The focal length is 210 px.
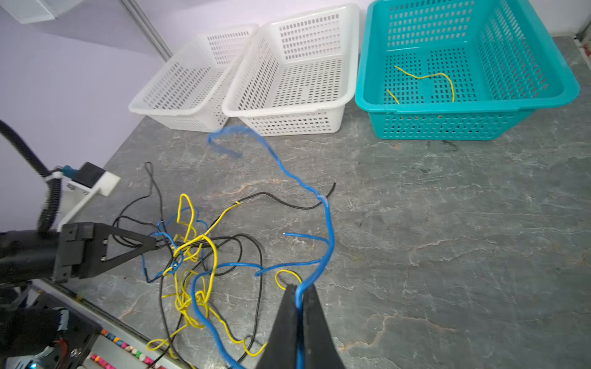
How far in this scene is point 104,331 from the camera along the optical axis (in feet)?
1.18

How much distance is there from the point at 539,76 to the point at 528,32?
9.0 centimetres

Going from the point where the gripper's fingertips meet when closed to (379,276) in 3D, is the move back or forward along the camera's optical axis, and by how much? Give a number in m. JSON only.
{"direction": "forward", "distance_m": 0.198}

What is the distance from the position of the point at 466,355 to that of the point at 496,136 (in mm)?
301

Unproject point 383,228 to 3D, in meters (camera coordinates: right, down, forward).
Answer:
(0.132, 0.075, 0.324)

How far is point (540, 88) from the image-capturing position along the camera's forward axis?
0.28 meters

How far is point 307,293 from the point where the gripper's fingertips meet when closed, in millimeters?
13

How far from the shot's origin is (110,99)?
2.195 ft

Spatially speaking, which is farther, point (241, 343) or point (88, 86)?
point (88, 86)

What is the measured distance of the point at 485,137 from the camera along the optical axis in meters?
0.34

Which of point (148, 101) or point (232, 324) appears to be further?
point (148, 101)

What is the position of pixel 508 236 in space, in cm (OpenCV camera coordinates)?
(28.2, 7.5, 27.9)

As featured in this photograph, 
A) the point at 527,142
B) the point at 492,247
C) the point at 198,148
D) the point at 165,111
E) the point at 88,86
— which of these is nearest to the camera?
the point at 492,247

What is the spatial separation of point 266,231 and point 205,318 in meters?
0.15

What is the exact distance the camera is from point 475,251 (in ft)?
0.92

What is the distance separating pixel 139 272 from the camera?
0.40 m

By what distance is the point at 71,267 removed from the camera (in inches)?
9.87

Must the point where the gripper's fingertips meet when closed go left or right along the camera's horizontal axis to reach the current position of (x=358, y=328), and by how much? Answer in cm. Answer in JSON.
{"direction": "right", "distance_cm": 7.9}

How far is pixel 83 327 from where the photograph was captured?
35.8cm

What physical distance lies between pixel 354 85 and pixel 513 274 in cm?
32.6

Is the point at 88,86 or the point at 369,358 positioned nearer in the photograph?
the point at 369,358

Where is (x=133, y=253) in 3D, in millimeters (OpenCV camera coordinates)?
(-254, 109, 318)

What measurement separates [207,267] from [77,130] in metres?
0.61

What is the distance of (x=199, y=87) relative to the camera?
0.69 metres

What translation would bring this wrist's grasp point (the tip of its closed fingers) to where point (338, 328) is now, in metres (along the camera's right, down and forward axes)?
(0.053, 0.137, 0.180)

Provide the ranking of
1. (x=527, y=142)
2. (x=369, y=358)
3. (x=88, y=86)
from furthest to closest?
1. (x=88, y=86)
2. (x=527, y=142)
3. (x=369, y=358)

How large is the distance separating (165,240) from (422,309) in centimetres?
45.4
